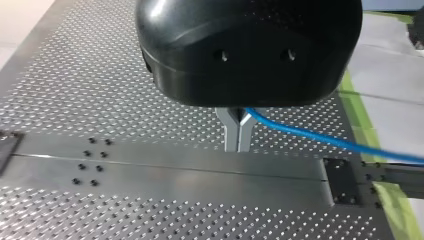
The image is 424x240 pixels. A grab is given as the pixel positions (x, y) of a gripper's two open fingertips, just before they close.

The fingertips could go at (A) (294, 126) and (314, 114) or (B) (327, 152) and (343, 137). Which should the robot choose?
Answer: B

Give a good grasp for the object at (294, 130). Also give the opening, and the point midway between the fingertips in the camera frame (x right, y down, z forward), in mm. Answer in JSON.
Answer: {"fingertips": [[326, 151], [344, 138]], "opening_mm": 59, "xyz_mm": [237, 30, 599]}

